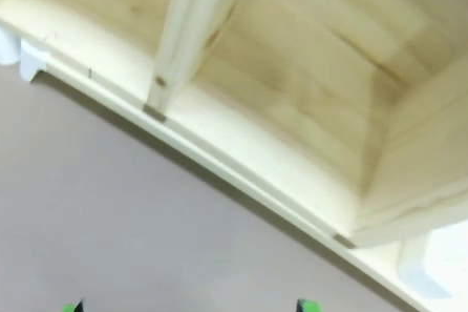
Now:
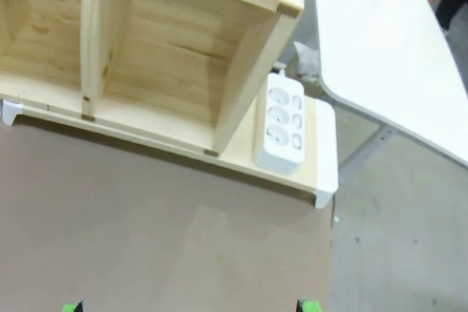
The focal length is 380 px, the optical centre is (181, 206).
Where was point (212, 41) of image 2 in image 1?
[395, 49]
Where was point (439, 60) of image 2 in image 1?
out of view
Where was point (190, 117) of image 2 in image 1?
[330, 166]
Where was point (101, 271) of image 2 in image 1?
out of view
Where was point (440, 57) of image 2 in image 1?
out of view
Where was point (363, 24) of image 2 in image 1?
out of view
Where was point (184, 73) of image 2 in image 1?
[335, 81]
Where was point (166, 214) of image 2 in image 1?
[235, 311]
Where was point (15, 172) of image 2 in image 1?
[11, 166]
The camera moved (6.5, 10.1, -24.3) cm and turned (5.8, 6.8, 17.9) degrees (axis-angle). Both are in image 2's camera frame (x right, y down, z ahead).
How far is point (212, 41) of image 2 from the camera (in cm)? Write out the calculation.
In image 1: (395, 49)
Lens distortion: too large to triangulate
Depth by eye ≈ 58.3 cm
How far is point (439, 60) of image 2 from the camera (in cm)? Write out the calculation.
In image 1: out of view, so can't triangulate
Depth by eye ≈ 101.3 cm
